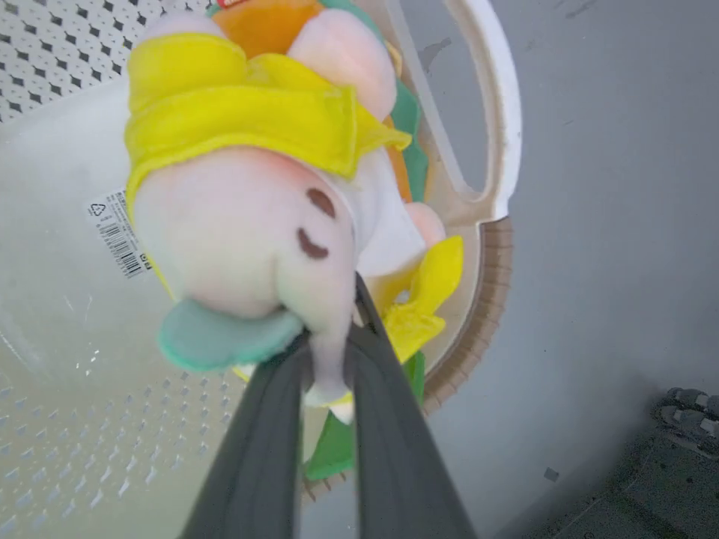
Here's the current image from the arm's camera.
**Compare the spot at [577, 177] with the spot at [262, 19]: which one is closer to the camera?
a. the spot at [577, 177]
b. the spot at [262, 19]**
b.

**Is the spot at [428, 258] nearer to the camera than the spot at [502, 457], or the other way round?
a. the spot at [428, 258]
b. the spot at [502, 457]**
a.

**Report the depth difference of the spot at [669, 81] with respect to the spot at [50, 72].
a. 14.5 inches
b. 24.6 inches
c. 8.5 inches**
c.

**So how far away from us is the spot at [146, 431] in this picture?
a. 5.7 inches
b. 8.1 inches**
b.

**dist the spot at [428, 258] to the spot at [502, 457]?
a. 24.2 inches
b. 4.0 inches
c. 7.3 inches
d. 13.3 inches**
d.

